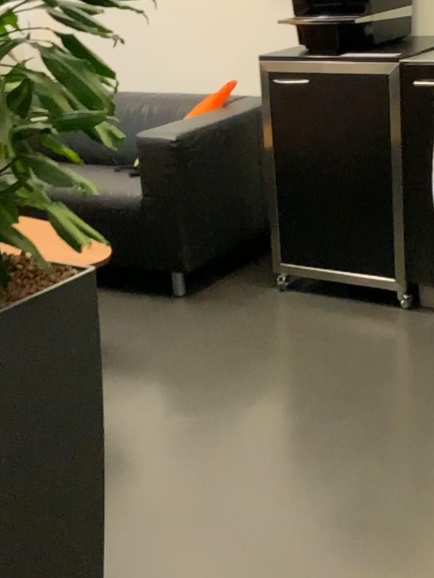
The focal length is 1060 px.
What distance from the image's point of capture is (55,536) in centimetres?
211

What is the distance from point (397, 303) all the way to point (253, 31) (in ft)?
4.88

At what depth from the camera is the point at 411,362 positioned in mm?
3345

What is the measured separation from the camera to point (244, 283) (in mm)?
4248

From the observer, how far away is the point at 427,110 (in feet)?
11.2

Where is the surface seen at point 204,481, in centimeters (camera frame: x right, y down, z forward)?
(-3, 50, 274)

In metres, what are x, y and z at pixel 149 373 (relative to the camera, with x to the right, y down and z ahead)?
(-0.22, 0.27, 3.45)

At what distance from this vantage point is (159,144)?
3987mm

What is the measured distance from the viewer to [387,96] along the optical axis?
348 cm

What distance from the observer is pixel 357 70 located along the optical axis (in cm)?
352

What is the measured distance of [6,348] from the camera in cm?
190

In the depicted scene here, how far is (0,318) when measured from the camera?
6.08 feet

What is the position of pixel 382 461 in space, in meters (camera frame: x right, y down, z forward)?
(0.43, 0.45, 2.75)
